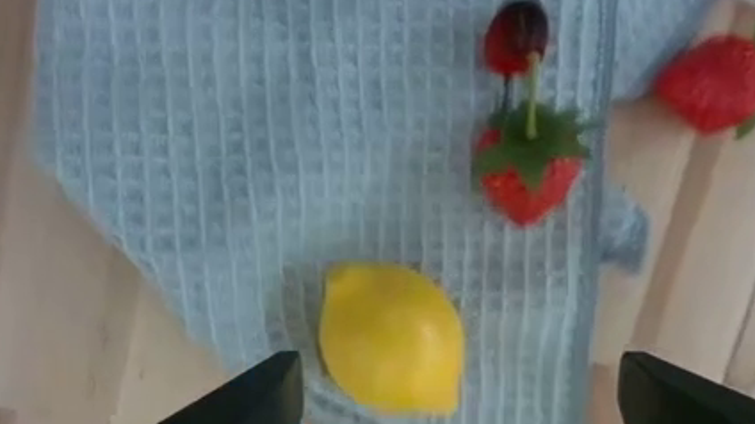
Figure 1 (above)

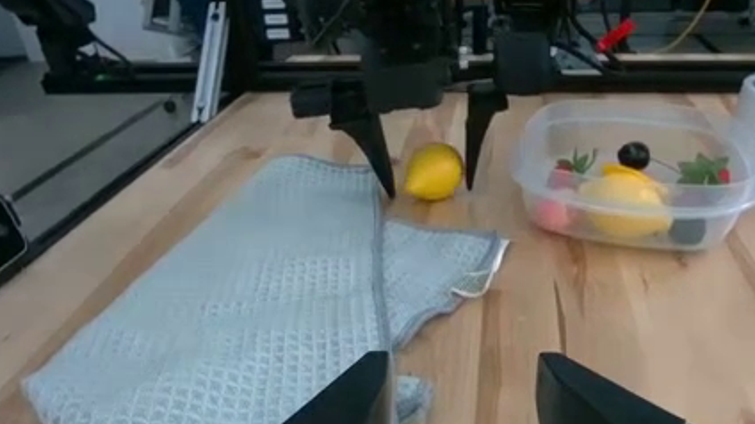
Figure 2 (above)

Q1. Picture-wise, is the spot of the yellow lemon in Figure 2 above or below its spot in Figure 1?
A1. Above

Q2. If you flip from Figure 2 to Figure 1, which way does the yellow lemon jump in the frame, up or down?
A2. Down

